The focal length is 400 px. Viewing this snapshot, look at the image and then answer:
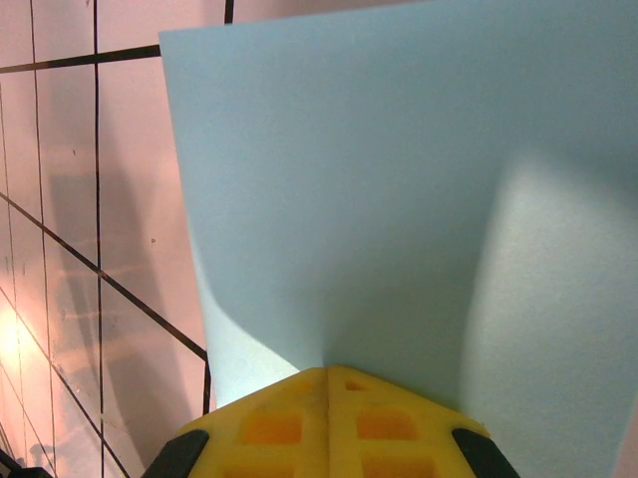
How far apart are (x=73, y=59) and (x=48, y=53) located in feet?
0.135

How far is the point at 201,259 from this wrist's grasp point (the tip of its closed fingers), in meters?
0.059

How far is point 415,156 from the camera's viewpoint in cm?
7.1

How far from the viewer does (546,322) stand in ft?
0.206

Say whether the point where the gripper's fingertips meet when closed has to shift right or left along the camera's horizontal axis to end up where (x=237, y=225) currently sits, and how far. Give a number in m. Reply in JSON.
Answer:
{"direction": "left", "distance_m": 0.024}

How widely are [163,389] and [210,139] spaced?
108 millimetres

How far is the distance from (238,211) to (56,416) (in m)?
0.288

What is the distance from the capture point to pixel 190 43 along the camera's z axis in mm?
111

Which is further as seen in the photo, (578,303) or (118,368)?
(118,368)

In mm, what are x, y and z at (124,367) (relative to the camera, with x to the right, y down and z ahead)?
(-94, 60, 188)

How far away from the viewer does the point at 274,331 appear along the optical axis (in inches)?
4.09

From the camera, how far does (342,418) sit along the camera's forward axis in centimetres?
6.7

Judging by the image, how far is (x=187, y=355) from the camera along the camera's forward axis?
0.144 meters

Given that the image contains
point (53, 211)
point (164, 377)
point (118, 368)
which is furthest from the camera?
point (53, 211)

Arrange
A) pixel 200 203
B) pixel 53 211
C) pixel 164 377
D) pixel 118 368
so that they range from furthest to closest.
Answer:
pixel 53 211 > pixel 118 368 > pixel 164 377 > pixel 200 203

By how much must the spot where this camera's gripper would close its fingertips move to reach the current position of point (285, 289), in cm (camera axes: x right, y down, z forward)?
(-1.0, -2.3, 0.5)

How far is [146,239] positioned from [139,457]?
110 mm

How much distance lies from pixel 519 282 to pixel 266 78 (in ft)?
0.225

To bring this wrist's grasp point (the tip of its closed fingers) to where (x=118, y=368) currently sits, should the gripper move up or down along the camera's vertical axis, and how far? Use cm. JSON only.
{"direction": "down", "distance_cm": 2.8}

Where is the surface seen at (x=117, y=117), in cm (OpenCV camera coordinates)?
(-8.4, -5.3, 16.4)

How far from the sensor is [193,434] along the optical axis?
6.3 centimetres

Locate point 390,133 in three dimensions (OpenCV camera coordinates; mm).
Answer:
(13, -20, 73)

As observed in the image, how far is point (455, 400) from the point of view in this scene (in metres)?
0.074

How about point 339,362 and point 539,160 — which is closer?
point 539,160

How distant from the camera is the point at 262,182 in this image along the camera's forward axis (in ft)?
0.319

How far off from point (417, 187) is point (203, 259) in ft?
0.254

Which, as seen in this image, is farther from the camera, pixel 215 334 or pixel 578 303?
pixel 215 334
